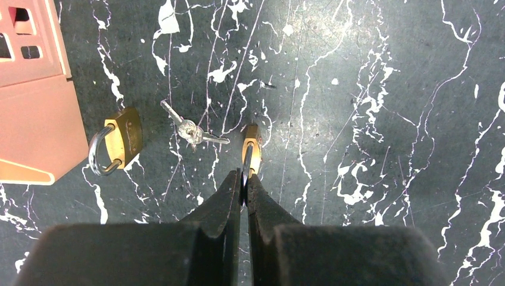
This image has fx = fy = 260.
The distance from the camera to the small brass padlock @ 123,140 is 173 millimetres.
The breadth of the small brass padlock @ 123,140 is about 33 millimetres.
